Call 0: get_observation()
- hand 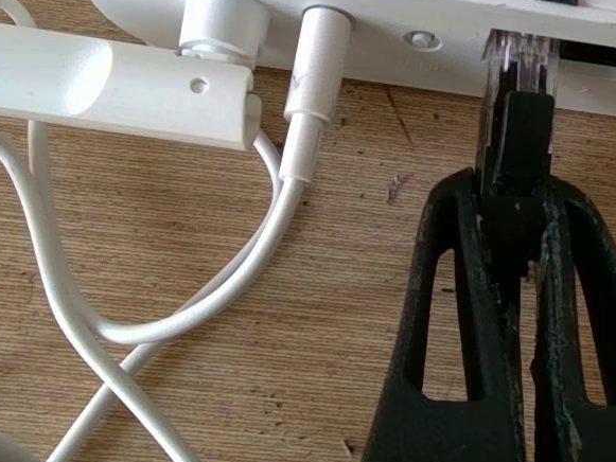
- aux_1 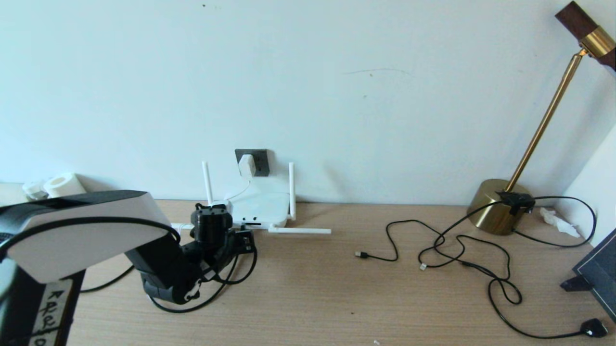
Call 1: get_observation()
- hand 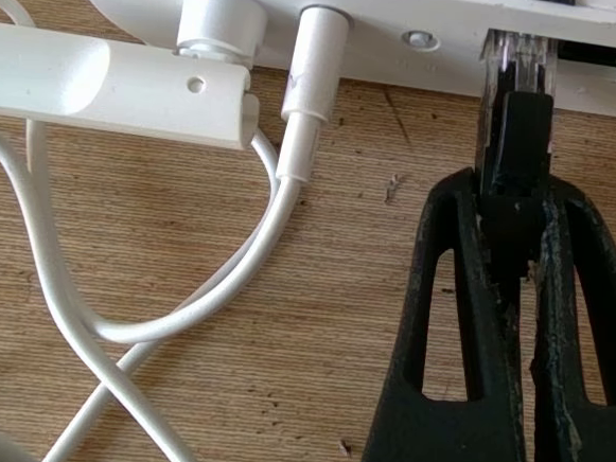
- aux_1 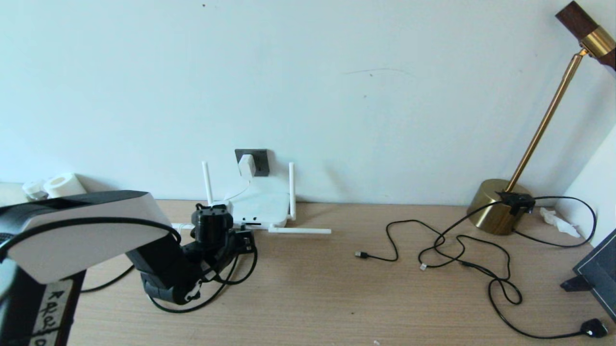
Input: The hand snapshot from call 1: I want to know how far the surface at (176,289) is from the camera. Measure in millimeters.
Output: 137
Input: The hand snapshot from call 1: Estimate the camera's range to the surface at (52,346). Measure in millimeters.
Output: 137
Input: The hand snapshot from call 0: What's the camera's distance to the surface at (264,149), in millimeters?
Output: 138
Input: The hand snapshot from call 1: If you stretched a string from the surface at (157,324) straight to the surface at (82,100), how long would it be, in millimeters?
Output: 38
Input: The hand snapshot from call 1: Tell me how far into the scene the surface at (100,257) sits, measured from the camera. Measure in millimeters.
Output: 140
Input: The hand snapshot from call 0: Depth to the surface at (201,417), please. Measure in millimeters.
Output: 130
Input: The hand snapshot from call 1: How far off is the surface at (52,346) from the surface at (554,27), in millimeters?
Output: 105
